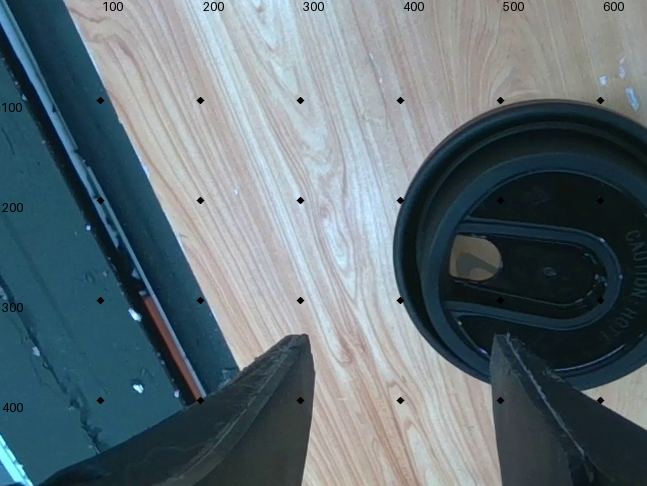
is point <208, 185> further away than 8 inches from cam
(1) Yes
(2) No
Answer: (1) Yes
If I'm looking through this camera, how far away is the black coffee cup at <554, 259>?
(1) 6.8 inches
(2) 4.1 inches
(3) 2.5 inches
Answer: (1) 6.8 inches
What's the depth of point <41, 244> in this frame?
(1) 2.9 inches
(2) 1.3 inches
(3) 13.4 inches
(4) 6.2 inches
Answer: (3) 13.4 inches
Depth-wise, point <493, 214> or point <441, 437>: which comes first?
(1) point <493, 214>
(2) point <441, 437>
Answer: (1) point <493, 214>
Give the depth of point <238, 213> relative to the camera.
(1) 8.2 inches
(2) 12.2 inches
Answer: (2) 12.2 inches
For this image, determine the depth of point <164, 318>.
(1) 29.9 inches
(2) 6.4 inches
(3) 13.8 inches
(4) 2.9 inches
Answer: (3) 13.8 inches
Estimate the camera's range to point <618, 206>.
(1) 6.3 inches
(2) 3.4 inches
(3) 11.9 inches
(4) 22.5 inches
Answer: (1) 6.3 inches
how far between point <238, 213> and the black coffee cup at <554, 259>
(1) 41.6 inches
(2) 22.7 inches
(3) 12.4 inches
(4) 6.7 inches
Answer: (4) 6.7 inches
